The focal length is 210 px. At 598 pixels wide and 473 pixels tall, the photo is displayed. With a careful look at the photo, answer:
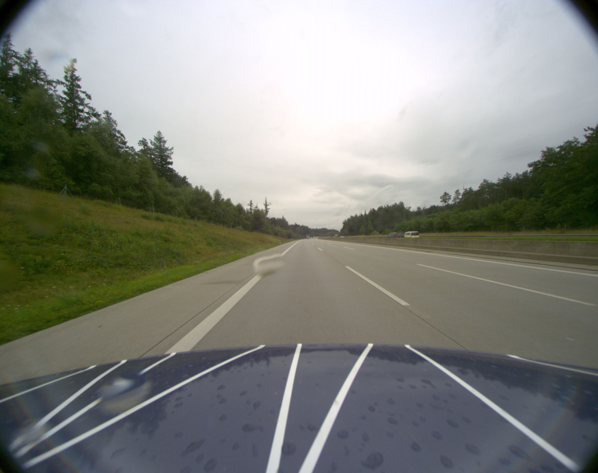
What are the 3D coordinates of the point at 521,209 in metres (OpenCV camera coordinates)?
(58.05, -7.68, 55.11)

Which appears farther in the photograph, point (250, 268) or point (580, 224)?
point (580, 224)

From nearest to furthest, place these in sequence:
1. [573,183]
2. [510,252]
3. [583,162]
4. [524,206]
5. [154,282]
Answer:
[154,282]
[510,252]
[583,162]
[573,183]
[524,206]

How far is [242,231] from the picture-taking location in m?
52.9

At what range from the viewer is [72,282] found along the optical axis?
27.4ft

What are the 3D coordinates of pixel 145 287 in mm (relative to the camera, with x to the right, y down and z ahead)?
(-5270, 1664, 7141)

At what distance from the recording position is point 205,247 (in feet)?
76.9

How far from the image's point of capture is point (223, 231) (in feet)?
133

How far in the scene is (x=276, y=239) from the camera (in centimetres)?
7821

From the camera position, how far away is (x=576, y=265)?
867 cm

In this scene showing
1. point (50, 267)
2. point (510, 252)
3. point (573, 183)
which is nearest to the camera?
point (50, 267)

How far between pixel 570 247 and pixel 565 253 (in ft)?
1.09

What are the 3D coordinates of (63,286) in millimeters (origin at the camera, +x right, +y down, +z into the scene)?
(-8895, 1803, 7887)

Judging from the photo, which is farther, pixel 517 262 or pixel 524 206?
pixel 524 206

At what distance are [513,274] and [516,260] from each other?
181 inches

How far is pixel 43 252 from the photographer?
9.33 metres

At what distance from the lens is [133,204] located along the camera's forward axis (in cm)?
3339

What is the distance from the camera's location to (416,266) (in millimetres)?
10527

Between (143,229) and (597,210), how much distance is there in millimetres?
67387

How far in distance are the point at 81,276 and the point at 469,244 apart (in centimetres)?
2170

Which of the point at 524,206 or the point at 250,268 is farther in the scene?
the point at 524,206

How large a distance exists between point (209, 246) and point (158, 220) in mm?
7961

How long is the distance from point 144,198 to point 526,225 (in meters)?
83.4
